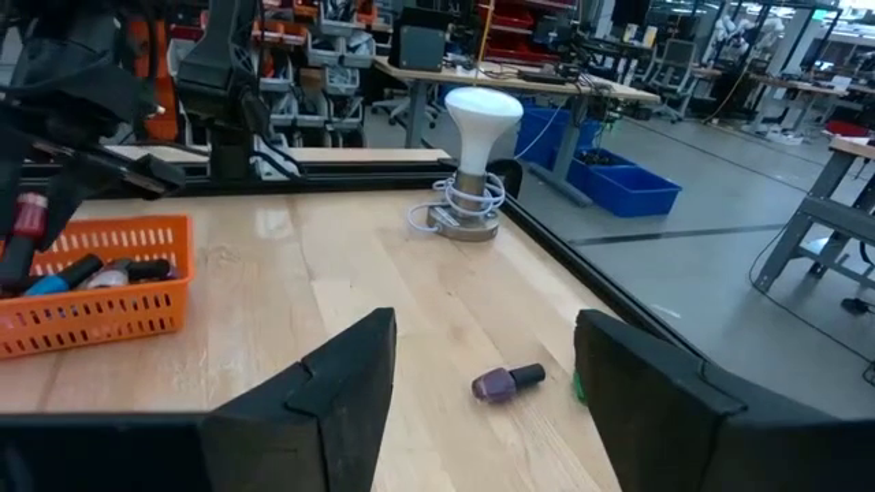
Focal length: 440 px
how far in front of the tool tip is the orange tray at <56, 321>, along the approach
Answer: 16.9 cm
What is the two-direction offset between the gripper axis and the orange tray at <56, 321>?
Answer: 27.7 cm left, then 10.0 cm down
